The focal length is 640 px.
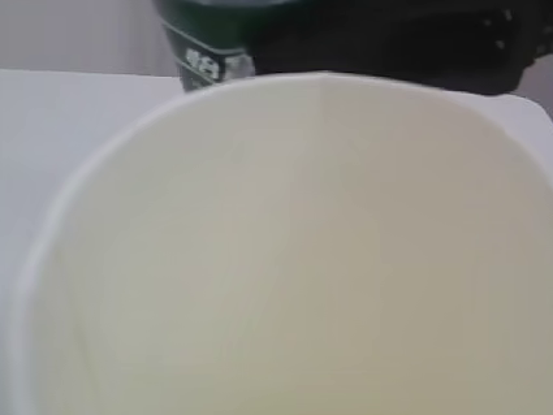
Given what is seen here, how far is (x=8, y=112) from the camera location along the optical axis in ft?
1.566

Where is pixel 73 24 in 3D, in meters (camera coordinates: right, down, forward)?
(-0.308, -0.278, 0.997)

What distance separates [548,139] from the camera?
0.455m

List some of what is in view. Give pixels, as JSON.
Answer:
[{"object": "cup", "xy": [323, 324]}]

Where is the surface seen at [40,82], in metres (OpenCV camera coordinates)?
(-0.191, -0.101, 0.532)

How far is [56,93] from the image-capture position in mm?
514

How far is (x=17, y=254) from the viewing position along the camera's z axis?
32.6 centimetres

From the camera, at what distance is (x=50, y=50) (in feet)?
3.078

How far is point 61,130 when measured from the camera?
17.84 inches

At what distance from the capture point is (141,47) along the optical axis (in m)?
1.272

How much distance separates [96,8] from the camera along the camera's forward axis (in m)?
1.069
